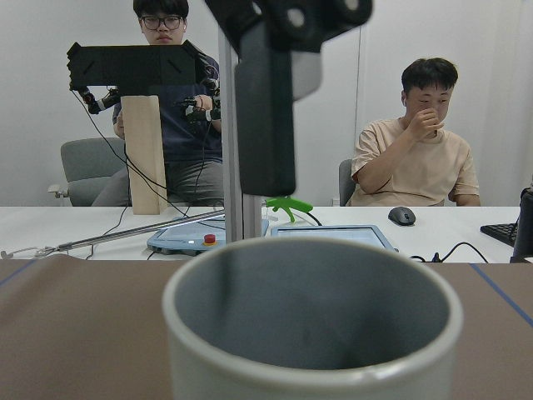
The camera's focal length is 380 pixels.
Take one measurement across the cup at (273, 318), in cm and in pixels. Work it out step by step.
Actual span ≈ 8.5 cm
Edges: (165, 318), (461, 318)
Span in the image = 461 − 165 = 296 px
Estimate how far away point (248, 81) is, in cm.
18.4
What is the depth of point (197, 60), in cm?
120.0
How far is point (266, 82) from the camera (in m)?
0.17
